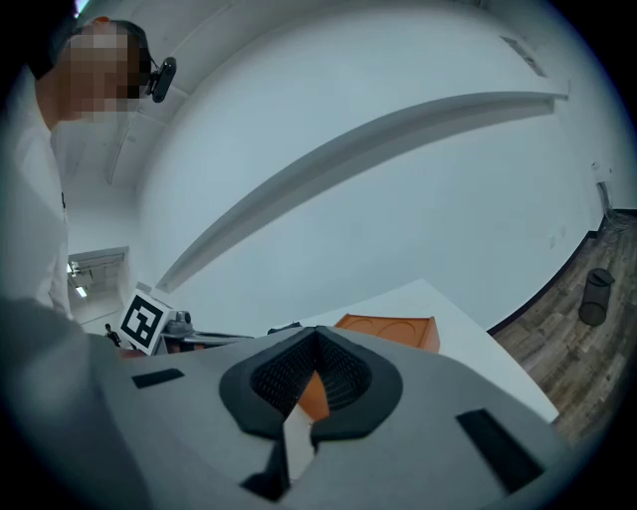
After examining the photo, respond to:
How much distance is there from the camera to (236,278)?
1.031 meters

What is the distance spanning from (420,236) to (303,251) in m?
0.646

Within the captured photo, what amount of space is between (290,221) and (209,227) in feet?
1.803

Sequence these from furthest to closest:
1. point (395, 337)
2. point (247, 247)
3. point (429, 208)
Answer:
1. point (247, 247)
2. point (429, 208)
3. point (395, 337)

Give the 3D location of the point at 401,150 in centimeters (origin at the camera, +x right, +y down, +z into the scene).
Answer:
(44.4, -54.3, 65.3)

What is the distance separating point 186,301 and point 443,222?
2310 mm

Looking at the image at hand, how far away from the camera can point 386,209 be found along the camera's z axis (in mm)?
719

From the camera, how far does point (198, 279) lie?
1.173m

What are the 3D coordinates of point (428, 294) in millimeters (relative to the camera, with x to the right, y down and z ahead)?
(375, 142, 436)

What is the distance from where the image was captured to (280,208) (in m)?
0.870

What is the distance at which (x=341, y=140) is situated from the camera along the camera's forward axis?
0.626 metres

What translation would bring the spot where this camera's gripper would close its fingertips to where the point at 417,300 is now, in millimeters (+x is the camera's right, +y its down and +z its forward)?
(343, 108, 337)

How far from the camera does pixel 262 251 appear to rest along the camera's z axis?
0.939 metres

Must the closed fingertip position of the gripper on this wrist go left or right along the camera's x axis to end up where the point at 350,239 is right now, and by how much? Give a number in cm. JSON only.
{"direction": "right", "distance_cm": 18.0}

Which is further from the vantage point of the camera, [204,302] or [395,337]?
[204,302]

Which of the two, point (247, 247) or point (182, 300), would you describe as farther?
point (182, 300)

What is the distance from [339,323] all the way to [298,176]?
772mm

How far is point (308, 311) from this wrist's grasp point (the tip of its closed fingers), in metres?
0.869

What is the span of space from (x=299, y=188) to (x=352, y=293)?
672 millimetres

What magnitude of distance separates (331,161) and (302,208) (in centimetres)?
31.0

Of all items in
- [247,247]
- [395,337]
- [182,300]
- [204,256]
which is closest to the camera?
[395,337]

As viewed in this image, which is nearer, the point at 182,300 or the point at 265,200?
the point at 265,200

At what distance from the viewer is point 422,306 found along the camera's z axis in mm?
400

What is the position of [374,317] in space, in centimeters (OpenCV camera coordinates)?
(14.5, 16.6, 35.6)

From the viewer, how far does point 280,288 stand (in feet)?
3.089

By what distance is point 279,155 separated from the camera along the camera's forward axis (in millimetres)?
670

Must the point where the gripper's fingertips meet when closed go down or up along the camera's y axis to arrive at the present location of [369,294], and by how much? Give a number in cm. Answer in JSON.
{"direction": "down", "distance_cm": 17.9}
